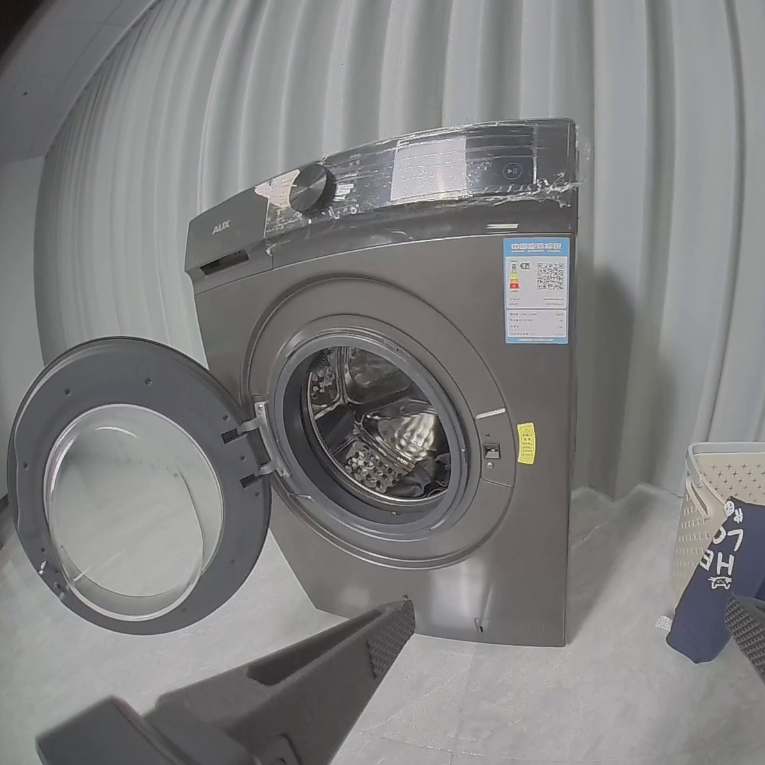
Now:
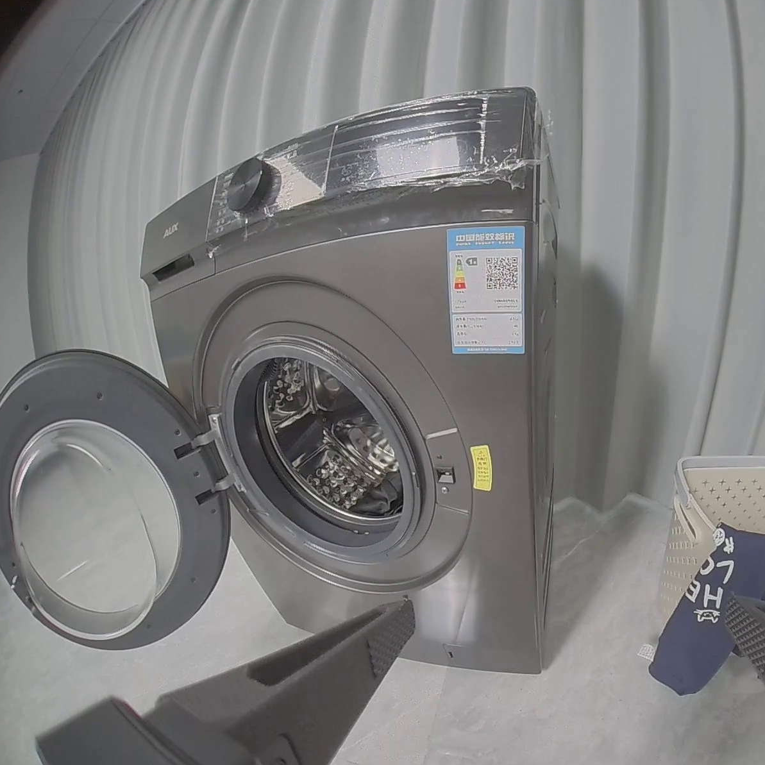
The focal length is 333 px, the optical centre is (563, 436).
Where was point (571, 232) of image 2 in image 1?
[585, 237]
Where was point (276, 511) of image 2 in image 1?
[319, 493]
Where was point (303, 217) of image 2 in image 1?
[369, 220]
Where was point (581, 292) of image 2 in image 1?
[595, 292]
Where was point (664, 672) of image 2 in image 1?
[681, 642]
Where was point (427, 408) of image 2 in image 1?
[478, 391]
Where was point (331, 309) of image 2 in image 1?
[393, 303]
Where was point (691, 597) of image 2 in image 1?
[705, 566]
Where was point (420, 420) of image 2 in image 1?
[471, 401]
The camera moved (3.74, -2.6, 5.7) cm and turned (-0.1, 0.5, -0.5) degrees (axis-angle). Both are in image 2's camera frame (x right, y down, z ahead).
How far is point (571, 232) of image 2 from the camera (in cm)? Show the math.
In image 1: (585, 237)
Lens distortion: too large to triangulate
Depth by eye ≈ 73.3 cm
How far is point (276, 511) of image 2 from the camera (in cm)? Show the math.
In image 1: (319, 493)
Lens distortion: too large to triangulate
Depth by eye ≈ 40.8 cm
